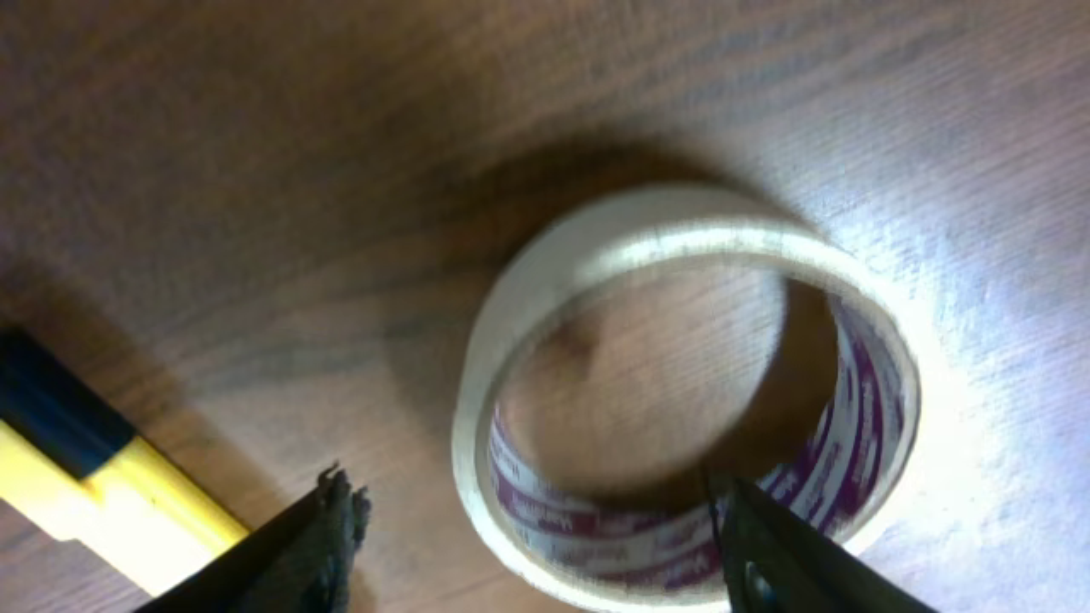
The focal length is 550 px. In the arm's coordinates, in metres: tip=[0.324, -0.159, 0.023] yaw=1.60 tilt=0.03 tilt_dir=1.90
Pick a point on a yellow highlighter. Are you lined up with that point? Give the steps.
Yellow highlighter: pixel (89, 482)
Where the gripper would land: (536, 399)
Gap right in the picture ≈ -0.093 m
Gap up in the picture ≈ -0.011 m
Picture right, in the arm's axes = (cos(yaw), sin(yaw)) = (cos(1.60), sin(1.60)) = (-0.029, 1.000)
Picture up, in the arm's axes = (-sin(yaw), cos(yaw)) = (-1.000, -0.029)
Move = gap right * picture right + gap up * picture up = -0.093 * (-0.029, 1.000) + (-0.011) * (-1.000, -0.029) = (0.014, -0.093) m
Goal = tip + move = (0.324, -0.159) + (0.014, -0.093) = (0.338, -0.252) m
Distance to move = sqrt(0.014^2 + (-0.093)^2) = 0.094 m
Lined up (within 0.02 m)? 0.094 >= 0.02, so no
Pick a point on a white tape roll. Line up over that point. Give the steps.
White tape roll: pixel (615, 561)
Where the gripper would land: (536, 399)
Gap right in the picture ≈ 0.018 m
Gap up in the picture ≈ -0.035 m
Picture right, in the arm's axes = (cos(yaw), sin(yaw)) = (cos(1.60), sin(1.60)) = (-0.029, 1.000)
Picture up, in the arm's axes = (-sin(yaw), cos(yaw)) = (-1.000, -0.029)
Move = gap right * picture right + gap up * picture up = 0.018 * (-0.029, 1.000) + (-0.035) * (-1.000, -0.029) = (0.034, 0.019) m
Goal = tip + move = (0.324, -0.159) + (0.034, 0.019) = (0.358, -0.140) m
Distance to move = sqrt(0.034^2 + 0.019^2) = 0.039 m
Lined up already (within 0.02 m)? 0.039 >= 0.02, so no
